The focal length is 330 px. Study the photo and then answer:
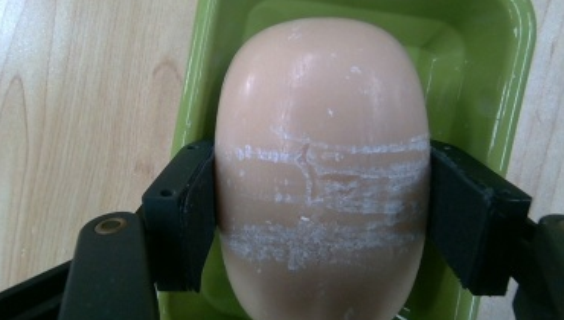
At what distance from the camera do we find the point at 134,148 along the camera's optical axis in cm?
13.2

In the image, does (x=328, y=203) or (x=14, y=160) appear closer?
(x=328, y=203)

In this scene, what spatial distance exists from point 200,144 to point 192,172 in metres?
0.018

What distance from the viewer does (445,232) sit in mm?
77

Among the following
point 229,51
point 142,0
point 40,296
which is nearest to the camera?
point 40,296

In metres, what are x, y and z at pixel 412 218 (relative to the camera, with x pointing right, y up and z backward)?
(0.030, -0.013, -0.075)

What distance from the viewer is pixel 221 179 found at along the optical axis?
3.10 inches

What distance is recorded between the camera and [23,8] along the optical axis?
5.24 inches

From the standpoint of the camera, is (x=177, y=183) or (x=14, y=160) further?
(x=14, y=160)

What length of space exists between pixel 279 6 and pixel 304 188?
62 millimetres

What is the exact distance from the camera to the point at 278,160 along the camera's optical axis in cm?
7.0

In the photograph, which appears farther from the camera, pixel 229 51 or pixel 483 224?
pixel 229 51

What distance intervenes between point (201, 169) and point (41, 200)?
102 mm

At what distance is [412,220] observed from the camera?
0.247 feet

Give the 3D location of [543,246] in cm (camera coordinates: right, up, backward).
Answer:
(4.8, -1.6, -6.0)

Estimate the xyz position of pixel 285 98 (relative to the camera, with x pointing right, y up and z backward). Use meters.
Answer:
(0.001, 0.013, -0.070)

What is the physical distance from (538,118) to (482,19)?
4.9 centimetres

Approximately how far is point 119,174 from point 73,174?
2.0cm

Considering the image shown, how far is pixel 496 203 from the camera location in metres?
0.063

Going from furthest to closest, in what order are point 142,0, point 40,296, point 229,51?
point 142,0, point 229,51, point 40,296

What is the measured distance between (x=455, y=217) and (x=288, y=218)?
3.7 cm

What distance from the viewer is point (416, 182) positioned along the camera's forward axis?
2.91 inches

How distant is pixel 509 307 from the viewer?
0.119 m
